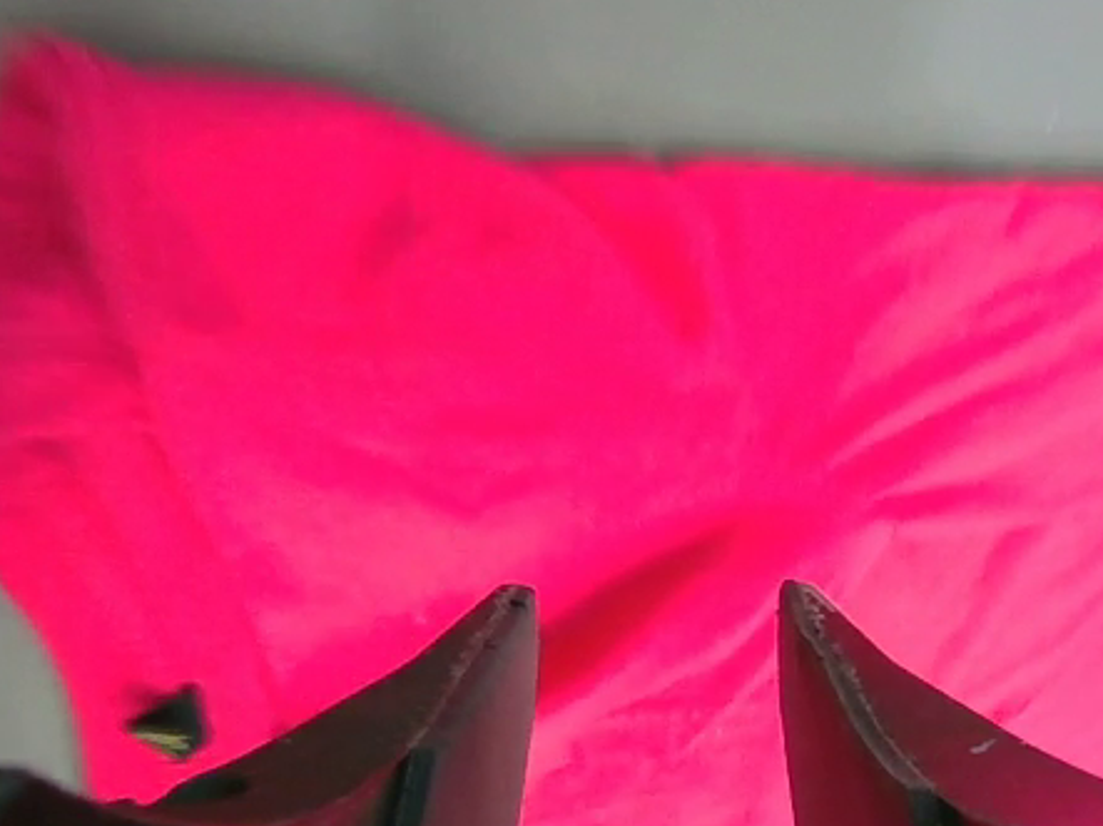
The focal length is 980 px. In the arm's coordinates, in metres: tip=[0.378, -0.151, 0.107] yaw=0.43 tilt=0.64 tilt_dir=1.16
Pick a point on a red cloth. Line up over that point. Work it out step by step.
Red cloth: at (277, 369)
Going straight down, the gripper lands at: (477, 423)
Gap right in the image ~ -0.039 m
Gap up in the image ~ 0.021 m
Image right, in the arm's axes = (cos(yaw), sin(yaw)) = (cos(0.43), sin(0.43)) = (0.909, 0.417)
Image up, in the arm's axes = (-sin(yaw), cos(yaw)) = (-0.417, 0.909)
Move = gap right * image right + gap up * image up = -0.039 * (0.909, 0.417) + 0.021 * (-0.417, 0.909) = (-0.044, 0.003) m
New position = tip + move = (0.378, -0.151) + (-0.044, 0.003) = (0.334, -0.148) m
Distance to move = sqrt((-0.044)**2 + 0.003**2) = 0.044 m
Lined up already (within 0.02 m)? 0.044 >= 0.02, so no
